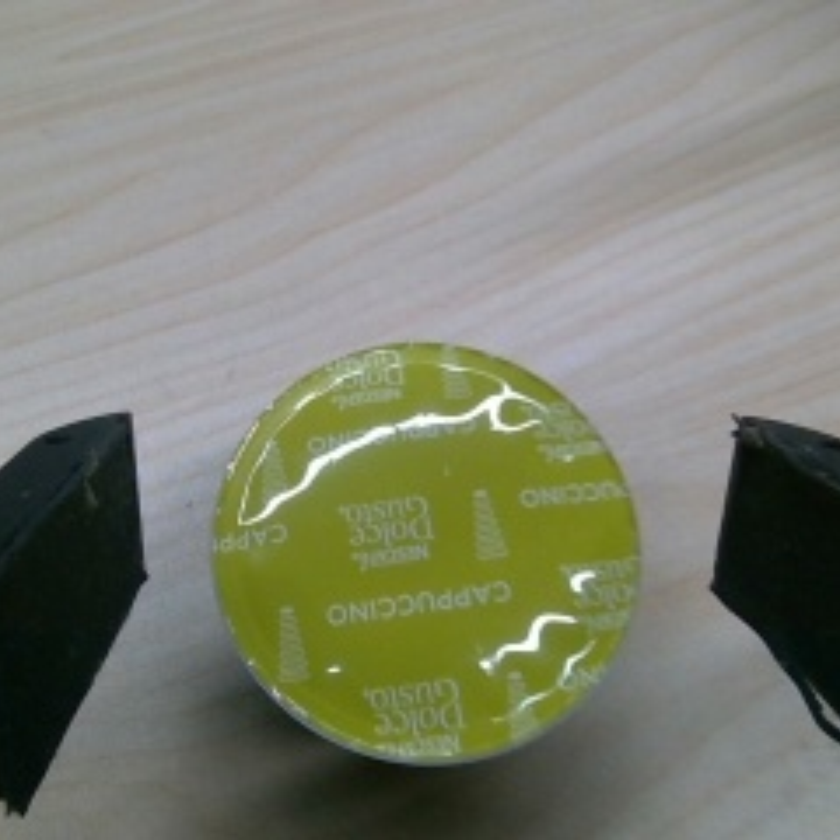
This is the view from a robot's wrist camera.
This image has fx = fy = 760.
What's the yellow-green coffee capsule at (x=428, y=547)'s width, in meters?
0.052 m.
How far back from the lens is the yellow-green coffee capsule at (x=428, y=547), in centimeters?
9.2 cm.
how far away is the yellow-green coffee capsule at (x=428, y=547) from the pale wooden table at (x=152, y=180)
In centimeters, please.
12.1 cm.
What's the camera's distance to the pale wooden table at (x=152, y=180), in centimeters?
17.3 cm.
